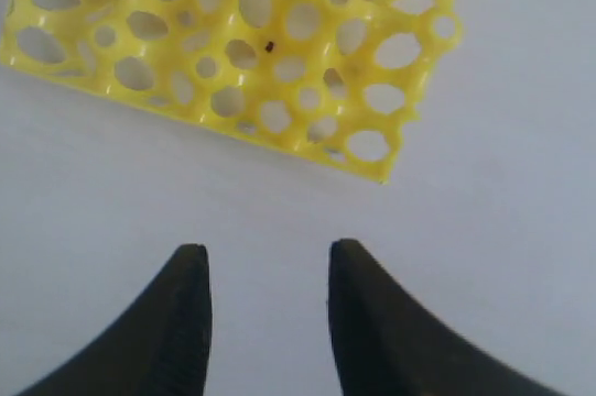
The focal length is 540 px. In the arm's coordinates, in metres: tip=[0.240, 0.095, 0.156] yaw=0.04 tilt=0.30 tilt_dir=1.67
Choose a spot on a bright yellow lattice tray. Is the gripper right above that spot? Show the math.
Bright yellow lattice tray: pixel (281, 20)
Spot straight below the gripper: (264, 175)
Error right in the image ≈ 0.007 m
Error up in the image ≈ 0.083 m
Image right, in the arm's axes = (cos(yaw), sin(yaw)) = (cos(0.04), sin(0.04)) = (0.999, 0.040)
Image up, in the arm's axes = (-sin(yaw), cos(yaw)) = (-0.040, 0.999)
Move = error right × image right + error up × image up = 0.007 × (0.999, 0.040) + 0.083 × (-0.040, 0.999) = (0.004, 0.083) m
Target = tip + move = (0.240, 0.095) + (0.004, 0.083) = (0.244, 0.178) m
Distance to move = √(0.004² + 0.083²) = 0.083 m
Lined up (within 0.02 m)? 0.083 ≥ 0.02, so no
